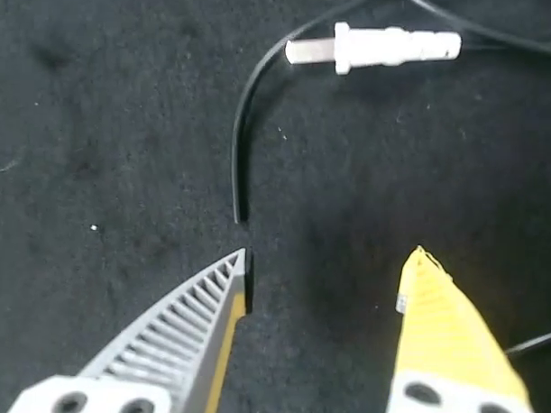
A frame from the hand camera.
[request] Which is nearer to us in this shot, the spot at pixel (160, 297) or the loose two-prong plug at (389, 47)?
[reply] The closer one is the loose two-prong plug at (389, 47).
